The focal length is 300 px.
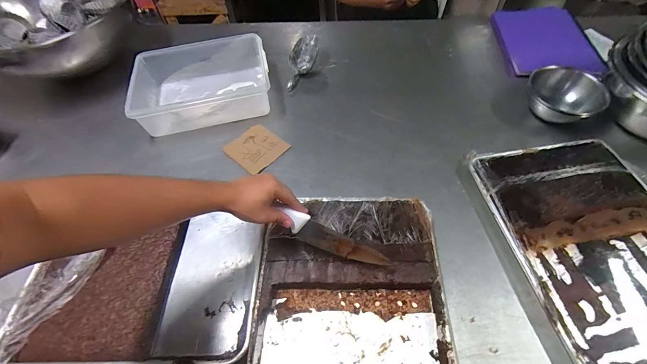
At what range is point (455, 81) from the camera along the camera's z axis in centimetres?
88.4

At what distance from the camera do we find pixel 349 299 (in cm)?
56.0

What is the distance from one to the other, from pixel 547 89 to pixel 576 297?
20.79 inches

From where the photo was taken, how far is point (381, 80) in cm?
91.0

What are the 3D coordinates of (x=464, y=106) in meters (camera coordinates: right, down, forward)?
(0.382, -0.204, 0.825)

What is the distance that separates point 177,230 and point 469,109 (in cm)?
77.7

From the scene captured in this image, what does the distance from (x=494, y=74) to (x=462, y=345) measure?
76.0 cm

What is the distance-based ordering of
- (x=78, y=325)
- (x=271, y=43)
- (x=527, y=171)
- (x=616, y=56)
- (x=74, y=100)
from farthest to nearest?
(x=271, y=43), (x=74, y=100), (x=616, y=56), (x=527, y=171), (x=78, y=325)

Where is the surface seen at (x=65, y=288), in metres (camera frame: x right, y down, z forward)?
(-0.471, 0.194, 0.556)

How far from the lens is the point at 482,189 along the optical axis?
0.65m

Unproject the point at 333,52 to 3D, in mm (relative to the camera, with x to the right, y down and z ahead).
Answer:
(32, -415, 979)

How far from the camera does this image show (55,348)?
0.51 metres

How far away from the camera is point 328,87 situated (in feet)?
2.99

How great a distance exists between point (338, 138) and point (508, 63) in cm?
59.4

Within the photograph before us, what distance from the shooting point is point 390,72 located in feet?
3.04

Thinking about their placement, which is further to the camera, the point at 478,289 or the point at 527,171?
the point at 527,171

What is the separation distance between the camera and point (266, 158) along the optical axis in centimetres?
76.1

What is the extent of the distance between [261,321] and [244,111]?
521 mm

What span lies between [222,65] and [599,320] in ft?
3.47

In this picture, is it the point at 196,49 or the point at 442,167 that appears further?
the point at 196,49

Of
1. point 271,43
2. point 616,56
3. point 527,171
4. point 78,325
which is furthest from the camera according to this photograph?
point 271,43

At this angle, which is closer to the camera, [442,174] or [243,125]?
[442,174]

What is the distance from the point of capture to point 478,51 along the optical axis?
3.141 feet
